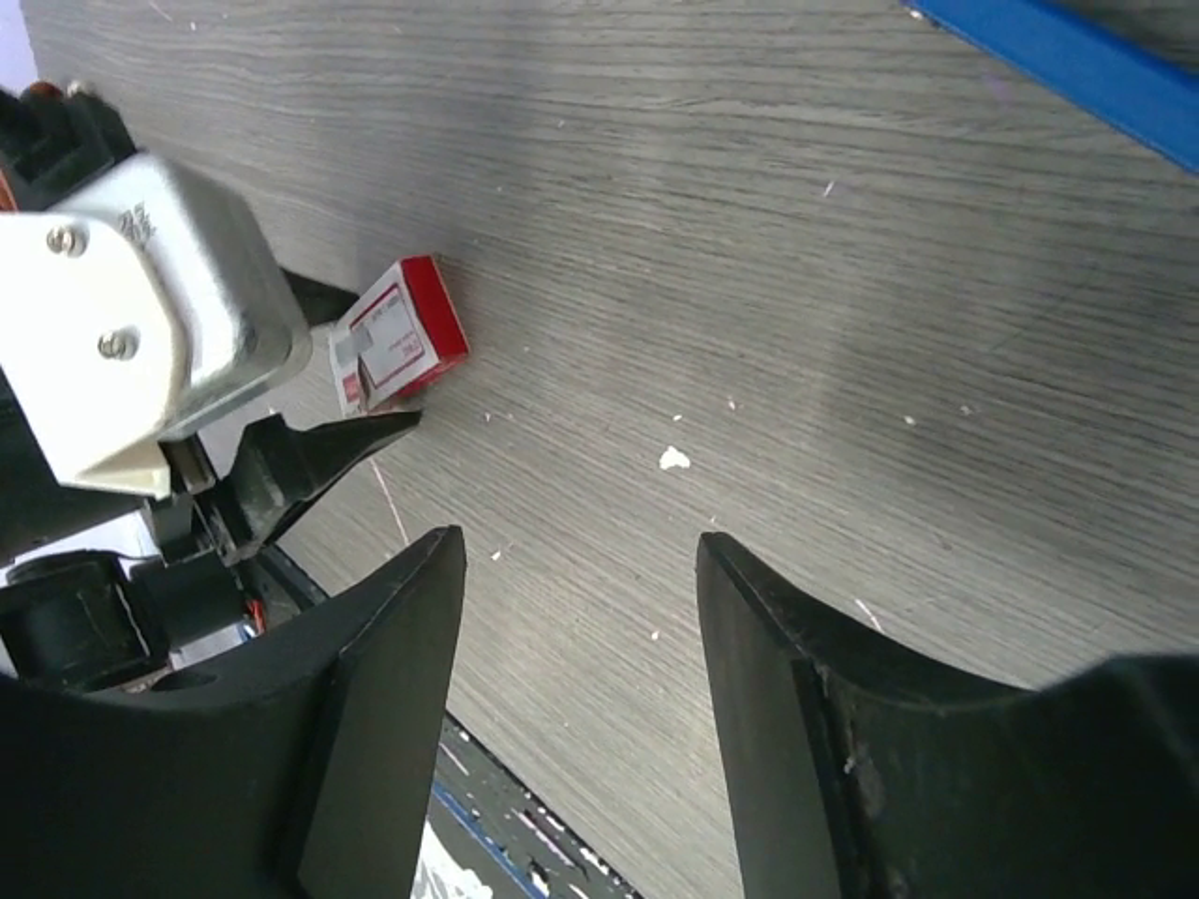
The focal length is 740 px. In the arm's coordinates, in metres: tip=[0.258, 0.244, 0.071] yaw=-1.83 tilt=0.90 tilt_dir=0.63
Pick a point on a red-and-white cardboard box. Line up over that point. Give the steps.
Red-and-white cardboard box: at (398, 338)
Spot straight below the gripper: (744, 469)
Error right in the image: about -0.135 m
Error up in the image: about 0.018 m
Image right, in the arm's axes = (cos(yaw), sin(yaw)) = (cos(-1.83), sin(-1.83)) = (-0.256, -0.967)
Image up, in the arm's axes = (-sin(yaw), cos(yaw)) = (0.967, -0.256)
Move = error right * image right + error up * image up = -0.135 * (-0.256, -0.967) + 0.018 * (0.967, -0.256) = (0.052, 0.126) m
New position = tip + move = (0.258, 0.244) + (0.052, 0.126) = (0.310, 0.370) m
Length of the move = sqrt(0.052^2 + 0.126^2) = 0.136 m
Lined up before moving (within 0.02 m)? 0.136 >= 0.02, so no
